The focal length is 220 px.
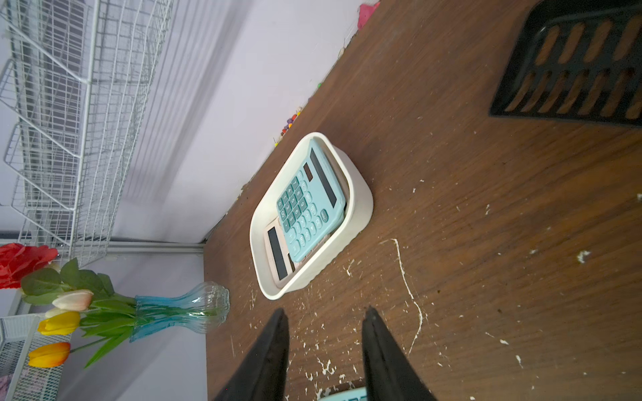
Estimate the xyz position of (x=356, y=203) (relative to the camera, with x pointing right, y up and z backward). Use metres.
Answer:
(0.042, -0.009, -0.273)

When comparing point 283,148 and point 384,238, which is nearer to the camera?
point 384,238

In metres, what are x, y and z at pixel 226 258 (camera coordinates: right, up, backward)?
(-0.272, -0.168, -0.640)

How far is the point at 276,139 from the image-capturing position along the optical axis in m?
0.56

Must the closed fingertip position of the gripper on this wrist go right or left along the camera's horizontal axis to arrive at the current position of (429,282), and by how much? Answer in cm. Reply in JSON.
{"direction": "right", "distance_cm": 12.0}

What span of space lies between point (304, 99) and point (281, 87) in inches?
2.29

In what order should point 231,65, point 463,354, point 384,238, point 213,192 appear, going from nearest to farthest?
point 463,354 → point 384,238 → point 231,65 → point 213,192

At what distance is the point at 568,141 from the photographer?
193 millimetres

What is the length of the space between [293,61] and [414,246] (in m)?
0.38

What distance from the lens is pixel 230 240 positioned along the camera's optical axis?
2.103 ft

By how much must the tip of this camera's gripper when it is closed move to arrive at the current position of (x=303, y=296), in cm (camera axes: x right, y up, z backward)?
(-3.3, -11.5, -29.7)

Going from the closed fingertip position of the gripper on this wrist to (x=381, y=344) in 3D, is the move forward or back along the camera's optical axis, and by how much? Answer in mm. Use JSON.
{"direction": "back", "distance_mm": 23}

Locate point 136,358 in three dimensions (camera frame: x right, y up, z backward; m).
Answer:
(-0.491, -0.401, -0.593)

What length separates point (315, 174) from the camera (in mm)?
331

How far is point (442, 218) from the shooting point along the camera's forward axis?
0.25 metres

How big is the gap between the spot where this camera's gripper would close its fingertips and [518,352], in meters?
0.21

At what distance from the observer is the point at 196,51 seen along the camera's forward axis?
39.2 cm

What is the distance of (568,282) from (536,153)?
104mm

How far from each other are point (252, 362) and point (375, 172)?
28.8cm

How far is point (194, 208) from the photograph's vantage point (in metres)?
0.68

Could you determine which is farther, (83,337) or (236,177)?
(236,177)

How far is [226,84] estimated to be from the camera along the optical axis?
442 mm

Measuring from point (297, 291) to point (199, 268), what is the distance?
1.878 feet

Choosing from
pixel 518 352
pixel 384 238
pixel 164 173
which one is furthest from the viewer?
pixel 164 173

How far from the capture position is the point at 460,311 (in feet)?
0.75

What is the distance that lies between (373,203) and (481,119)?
15.3cm

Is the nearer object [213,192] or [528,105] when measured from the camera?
[528,105]
